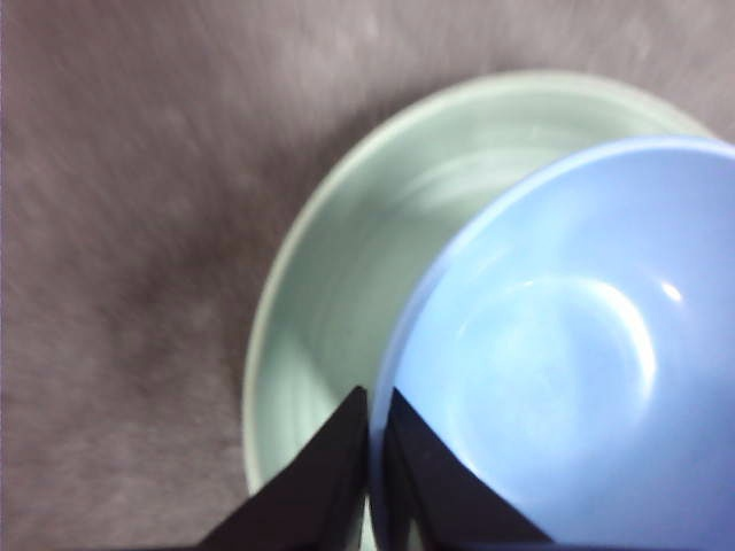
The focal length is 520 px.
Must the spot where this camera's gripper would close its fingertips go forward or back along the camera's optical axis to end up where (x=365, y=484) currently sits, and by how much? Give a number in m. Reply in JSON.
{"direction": "back", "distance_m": 0.019}

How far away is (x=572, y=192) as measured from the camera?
0.127 meters

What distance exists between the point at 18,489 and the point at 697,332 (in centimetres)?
20.1

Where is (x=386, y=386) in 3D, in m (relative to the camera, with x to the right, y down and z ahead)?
(0.002, 0.021, 0.099)

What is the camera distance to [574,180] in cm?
12.2

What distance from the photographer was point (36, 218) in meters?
0.153

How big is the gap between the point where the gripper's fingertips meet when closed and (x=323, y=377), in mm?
40

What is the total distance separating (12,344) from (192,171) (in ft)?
0.234

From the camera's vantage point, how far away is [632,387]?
163 mm

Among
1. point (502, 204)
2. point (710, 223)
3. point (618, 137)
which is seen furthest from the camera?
point (618, 137)

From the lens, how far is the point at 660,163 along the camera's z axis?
12.0 cm

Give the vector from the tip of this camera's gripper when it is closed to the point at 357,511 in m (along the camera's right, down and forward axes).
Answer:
(-0.005, 0.015, -0.023)

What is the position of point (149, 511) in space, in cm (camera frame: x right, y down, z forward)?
(-6.6, 6.9, 15.3)

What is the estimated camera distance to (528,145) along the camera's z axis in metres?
0.183

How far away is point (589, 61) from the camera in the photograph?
0.672ft

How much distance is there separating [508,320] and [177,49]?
13.5 centimetres

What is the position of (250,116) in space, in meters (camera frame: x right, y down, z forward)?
(-0.041, -0.052, 0.171)

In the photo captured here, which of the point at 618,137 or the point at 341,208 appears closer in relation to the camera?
the point at 341,208

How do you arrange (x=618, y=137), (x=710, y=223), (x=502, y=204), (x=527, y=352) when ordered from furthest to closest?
(x=618, y=137), (x=527, y=352), (x=710, y=223), (x=502, y=204)

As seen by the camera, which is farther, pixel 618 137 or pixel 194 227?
pixel 618 137

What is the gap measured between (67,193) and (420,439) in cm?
12.9

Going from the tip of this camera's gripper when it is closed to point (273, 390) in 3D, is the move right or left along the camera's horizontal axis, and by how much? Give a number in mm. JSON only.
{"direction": "left", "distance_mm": 29}

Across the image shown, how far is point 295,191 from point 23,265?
0.082 meters

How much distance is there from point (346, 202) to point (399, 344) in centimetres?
6.8

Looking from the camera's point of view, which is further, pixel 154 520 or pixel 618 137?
pixel 618 137

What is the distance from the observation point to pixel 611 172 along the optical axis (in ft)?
0.399

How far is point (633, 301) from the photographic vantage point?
159mm
